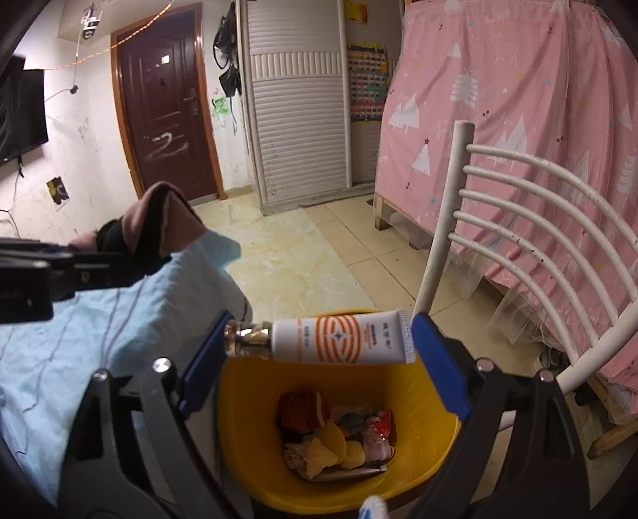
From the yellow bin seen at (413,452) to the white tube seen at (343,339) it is 274 mm.
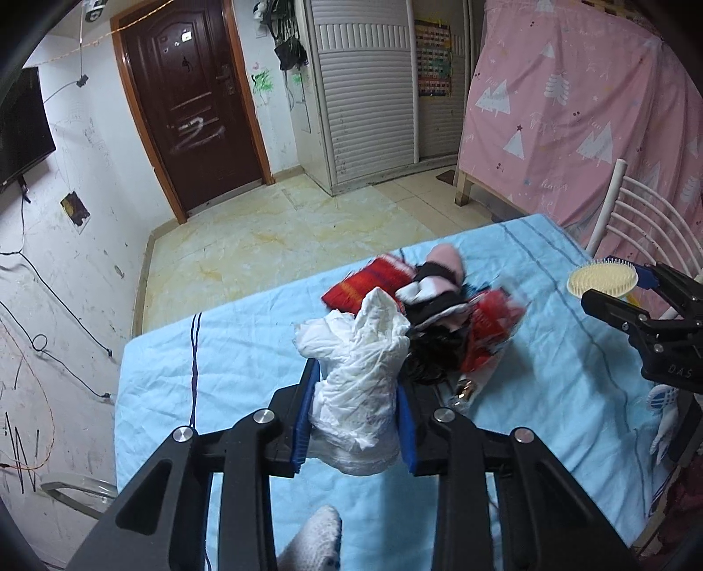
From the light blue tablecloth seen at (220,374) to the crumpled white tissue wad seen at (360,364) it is 160 mm.
